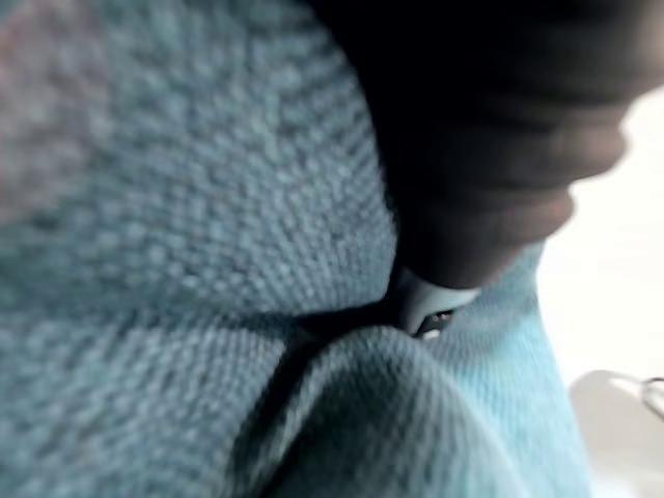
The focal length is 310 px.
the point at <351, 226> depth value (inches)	2.5
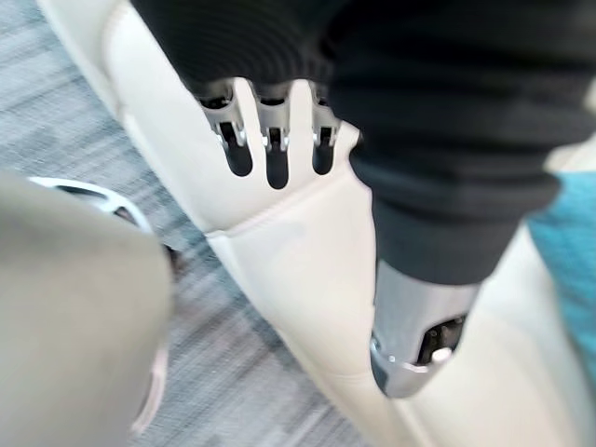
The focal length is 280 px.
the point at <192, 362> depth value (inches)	22.3
